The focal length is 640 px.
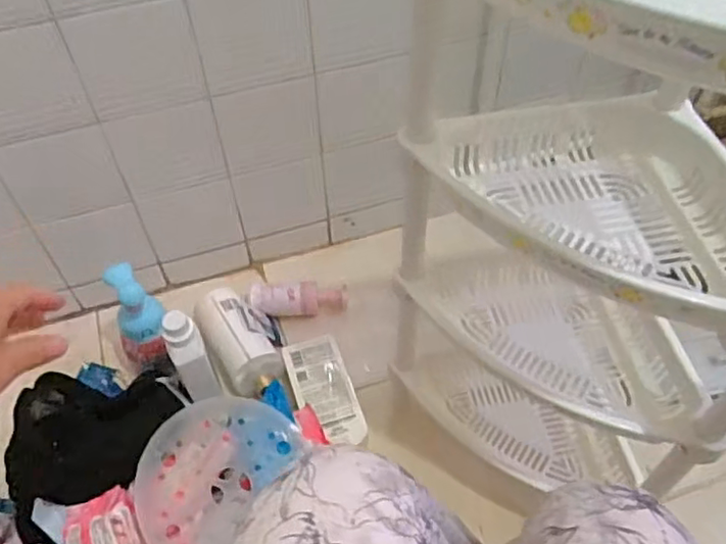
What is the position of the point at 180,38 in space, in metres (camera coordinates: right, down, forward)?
(-0.240, -0.307, 0.820)

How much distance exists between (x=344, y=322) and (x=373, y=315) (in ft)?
0.175

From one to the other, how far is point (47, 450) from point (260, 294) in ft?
1.343

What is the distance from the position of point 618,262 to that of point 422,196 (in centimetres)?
19.4

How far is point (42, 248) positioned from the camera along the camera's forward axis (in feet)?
3.381

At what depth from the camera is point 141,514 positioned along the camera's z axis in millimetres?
778

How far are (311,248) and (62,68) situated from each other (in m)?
0.552

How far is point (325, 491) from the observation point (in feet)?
1.228

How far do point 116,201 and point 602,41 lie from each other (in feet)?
2.677

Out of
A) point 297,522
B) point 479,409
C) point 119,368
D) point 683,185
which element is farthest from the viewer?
point 119,368

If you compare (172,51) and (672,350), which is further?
(172,51)

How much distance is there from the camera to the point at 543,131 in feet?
2.093

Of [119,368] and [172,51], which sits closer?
[172,51]

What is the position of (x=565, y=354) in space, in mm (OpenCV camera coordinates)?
(251, 103, 802)

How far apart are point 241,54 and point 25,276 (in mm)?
530

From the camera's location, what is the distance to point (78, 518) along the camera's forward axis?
79.6cm

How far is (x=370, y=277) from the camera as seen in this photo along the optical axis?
1253 millimetres

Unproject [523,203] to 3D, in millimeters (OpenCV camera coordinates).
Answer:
(155, -66, 618)

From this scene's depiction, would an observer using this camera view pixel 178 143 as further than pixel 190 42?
Yes

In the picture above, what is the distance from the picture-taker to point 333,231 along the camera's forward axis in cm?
120.3

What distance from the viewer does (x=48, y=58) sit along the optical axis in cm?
79.0

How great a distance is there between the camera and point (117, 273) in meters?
0.888

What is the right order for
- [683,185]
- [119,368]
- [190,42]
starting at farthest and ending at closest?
[119,368] → [190,42] → [683,185]
